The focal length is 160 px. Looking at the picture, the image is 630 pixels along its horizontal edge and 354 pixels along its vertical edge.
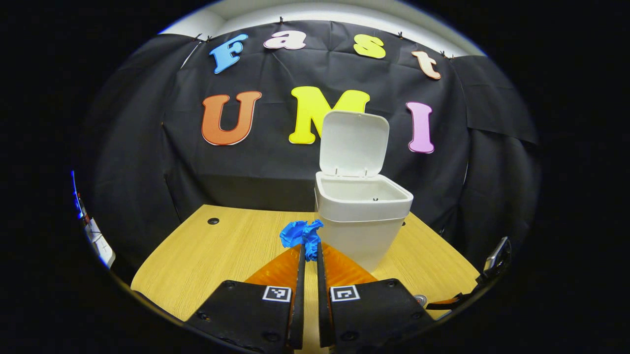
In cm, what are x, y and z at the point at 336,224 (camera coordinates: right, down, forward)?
(4.1, 8.6, 26.2)

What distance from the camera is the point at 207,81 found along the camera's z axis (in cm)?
50.9

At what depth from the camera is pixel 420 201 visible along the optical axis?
0.75m

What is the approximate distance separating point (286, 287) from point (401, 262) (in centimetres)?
50.1

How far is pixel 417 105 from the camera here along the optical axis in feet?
1.89

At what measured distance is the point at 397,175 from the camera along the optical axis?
0.70 m

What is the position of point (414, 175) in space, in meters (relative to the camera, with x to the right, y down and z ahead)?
(0.524, -0.029, 0.697)

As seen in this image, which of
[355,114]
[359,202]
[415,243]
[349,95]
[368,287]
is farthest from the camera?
[349,95]

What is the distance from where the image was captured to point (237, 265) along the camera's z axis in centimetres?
37.2

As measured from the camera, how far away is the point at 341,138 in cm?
39.3

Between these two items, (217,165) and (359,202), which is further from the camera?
(217,165)

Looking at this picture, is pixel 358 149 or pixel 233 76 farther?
pixel 233 76

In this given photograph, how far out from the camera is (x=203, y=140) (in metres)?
0.60

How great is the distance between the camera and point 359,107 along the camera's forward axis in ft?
2.03

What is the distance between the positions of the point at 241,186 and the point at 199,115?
46.8 cm

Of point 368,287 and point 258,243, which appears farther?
point 258,243

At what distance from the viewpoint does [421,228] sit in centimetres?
57.1

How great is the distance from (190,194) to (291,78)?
846mm

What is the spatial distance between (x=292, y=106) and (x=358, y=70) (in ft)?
1.30

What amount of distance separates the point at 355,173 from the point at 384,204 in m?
0.20

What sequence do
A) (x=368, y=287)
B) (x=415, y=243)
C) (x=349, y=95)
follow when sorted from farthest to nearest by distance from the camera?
(x=349, y=95), (x=415, y=243), (x=368, y=287)

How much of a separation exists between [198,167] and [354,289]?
835 millimetres

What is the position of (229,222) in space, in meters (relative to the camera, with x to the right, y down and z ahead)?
(-0.360, 0.204, 0.581)
